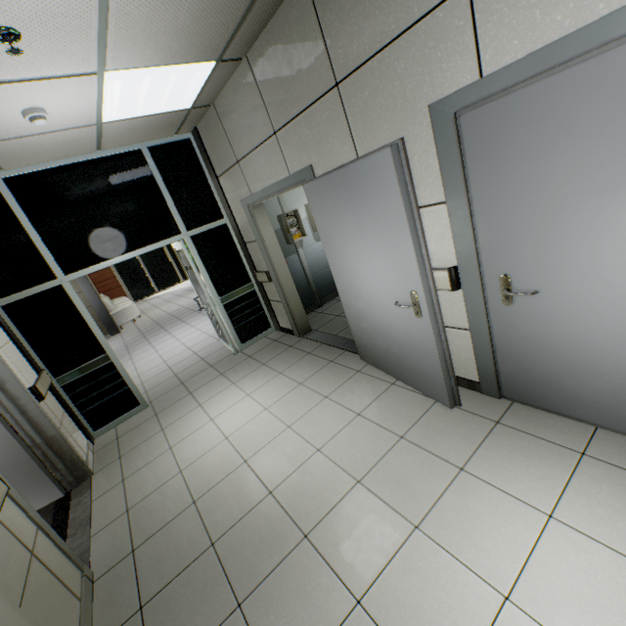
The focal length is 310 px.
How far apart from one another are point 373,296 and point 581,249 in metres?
1.47

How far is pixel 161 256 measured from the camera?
53.9 ft

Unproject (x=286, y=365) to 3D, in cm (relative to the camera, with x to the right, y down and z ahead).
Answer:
(-37, 71, 427)

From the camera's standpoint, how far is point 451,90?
1.78 metres

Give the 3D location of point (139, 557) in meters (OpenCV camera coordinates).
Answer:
(-1.29, 1.81, 2.32)

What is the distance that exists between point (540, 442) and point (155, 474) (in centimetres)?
334

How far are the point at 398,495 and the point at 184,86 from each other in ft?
13.2

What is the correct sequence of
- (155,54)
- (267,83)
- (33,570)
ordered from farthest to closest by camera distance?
1. (267,83)
2. (155,54)
3. (33,570)

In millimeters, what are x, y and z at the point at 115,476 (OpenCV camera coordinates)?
(-2080, 1729, 3303)

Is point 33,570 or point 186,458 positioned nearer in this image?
point 33,570

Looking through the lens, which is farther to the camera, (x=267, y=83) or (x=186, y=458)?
(x=186, y=458)

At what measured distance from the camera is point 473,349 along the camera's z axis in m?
2.48

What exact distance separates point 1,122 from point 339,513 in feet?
13.1

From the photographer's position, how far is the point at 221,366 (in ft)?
16.3

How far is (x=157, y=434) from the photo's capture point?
149 inches

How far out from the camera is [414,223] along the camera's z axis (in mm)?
2045

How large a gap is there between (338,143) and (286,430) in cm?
263

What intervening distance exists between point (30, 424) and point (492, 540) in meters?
4.03

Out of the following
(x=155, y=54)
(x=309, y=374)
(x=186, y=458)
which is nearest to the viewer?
(x=155, y=54)

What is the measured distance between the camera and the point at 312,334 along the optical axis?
4852mm

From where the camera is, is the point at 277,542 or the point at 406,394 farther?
the point at 406,394

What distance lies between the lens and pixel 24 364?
3494mm

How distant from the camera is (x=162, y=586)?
6.75ft
